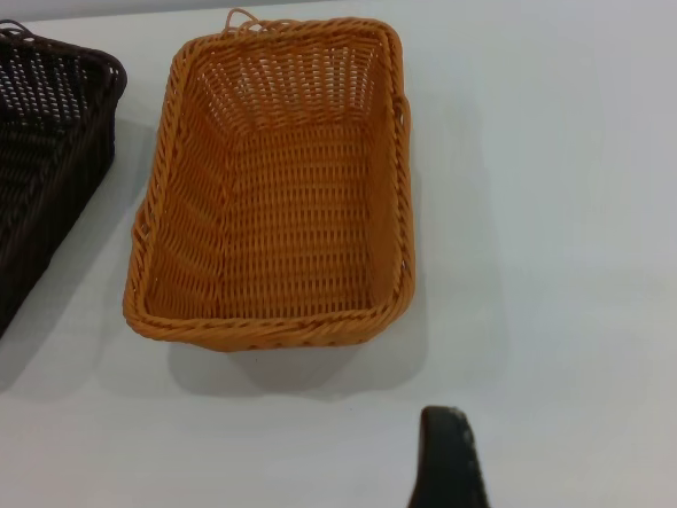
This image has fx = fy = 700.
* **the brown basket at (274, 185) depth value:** 23.6 inches
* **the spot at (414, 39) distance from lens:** 26.9 inches
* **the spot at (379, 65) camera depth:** 22.7 inches
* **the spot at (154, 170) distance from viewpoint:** 20.7 inches
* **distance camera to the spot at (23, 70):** 24.9 inches
